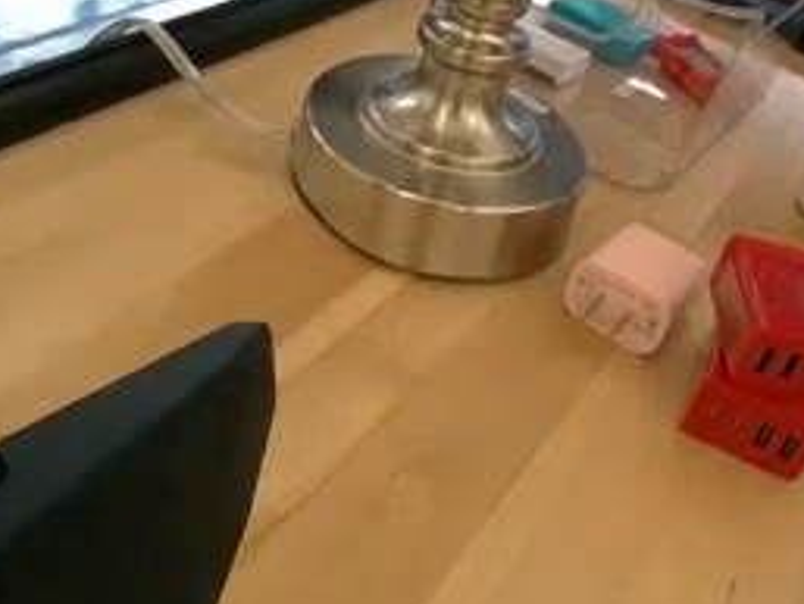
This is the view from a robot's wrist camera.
Suppose you trimmed away the left half of the picture. Would most of the pink charger remain?
yes
Would the right arm have the shorter reach to the pink charger, if arms stood at the photo's left and right edges?
yes
Someone directly behind the camera, looking where it looks, wants to face the red block at column 793, row 342. Should they turn right or left?
right
